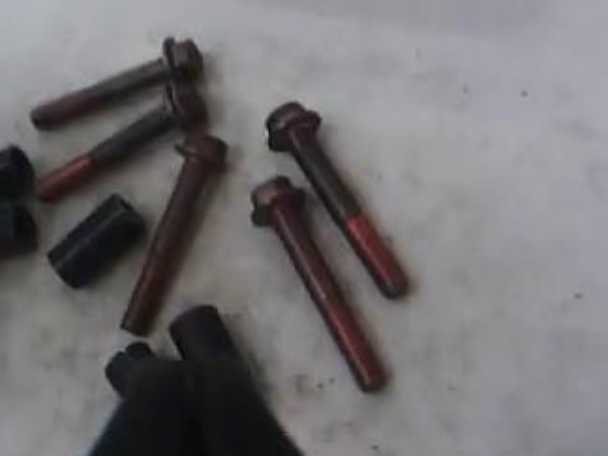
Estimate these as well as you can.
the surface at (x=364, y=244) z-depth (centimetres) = 29.6
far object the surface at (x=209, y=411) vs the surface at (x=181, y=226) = surface at (x=181, y=226)
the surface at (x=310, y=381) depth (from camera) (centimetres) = 29.7
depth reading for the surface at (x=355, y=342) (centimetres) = 28.8
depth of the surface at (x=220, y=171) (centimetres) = 32.8
